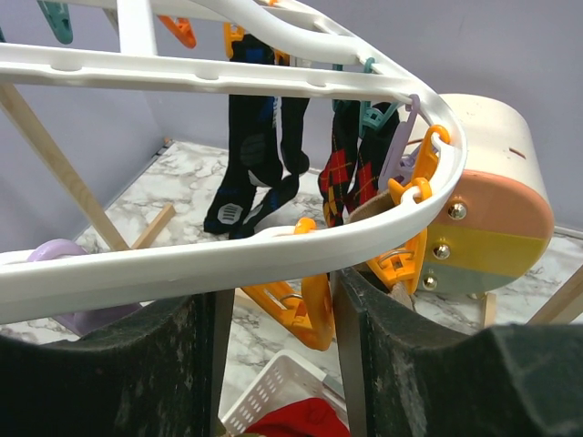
Do we move right or left to line up with the orange clip at x=314, y=309?
That's right.
